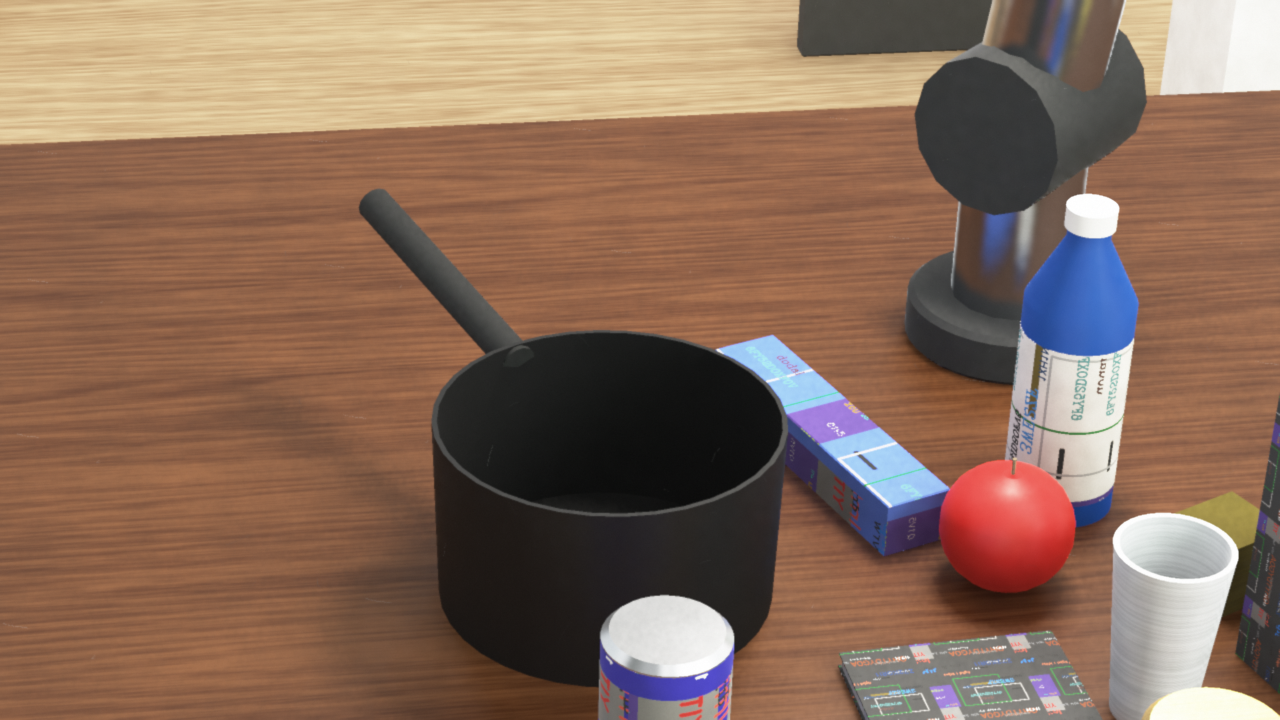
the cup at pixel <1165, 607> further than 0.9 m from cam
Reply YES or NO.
YES
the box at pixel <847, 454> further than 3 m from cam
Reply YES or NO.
NO
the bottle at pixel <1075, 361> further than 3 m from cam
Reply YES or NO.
NO
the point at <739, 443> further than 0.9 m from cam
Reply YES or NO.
YES
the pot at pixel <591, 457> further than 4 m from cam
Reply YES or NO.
NO
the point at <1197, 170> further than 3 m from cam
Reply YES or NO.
NO
